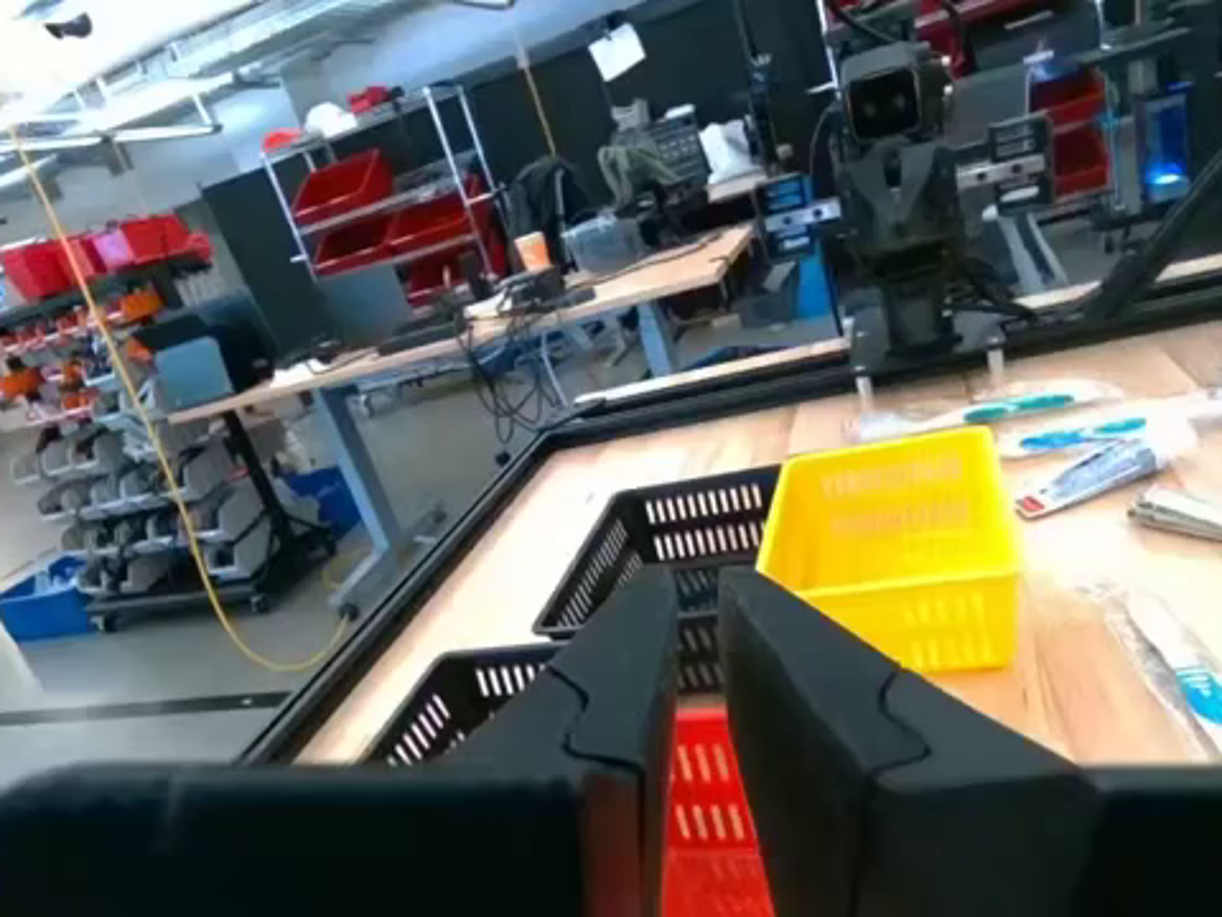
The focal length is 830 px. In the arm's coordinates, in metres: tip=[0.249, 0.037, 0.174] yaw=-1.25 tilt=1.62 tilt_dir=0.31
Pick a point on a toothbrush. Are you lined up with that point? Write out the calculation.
Toothbrush: pixel (1213, 709)
Spot straight below the gripper: below the image
Offset right in the image ≈ 0.163 m
Offset up in the image ≈ 0.160 m
Image right, in the arm's axes = (cos(yaw), sin(yaw)) = (cos(-1.25), sin(-1.25)) = (0.315, -0.949)
Image up, in the arm's axes = (-sin(yaw), cos(yaw)) = (0.949, 0.315)
Move = offset right × image right + offset up × image up = 0.163 × (0.315, -0.949) + 0.160 × (0.949, 0.315) = (0.203, -0.104) m
Goal = tip + move = (0.249, 0.037) + (0.203, -0.104) = (0.452, -0.067) m
Length of the move = √(0.203² + (-0.104)²) = 0.228 m
Lined up (within 0.02 m)? 0.228 ≥ 0.02, so no
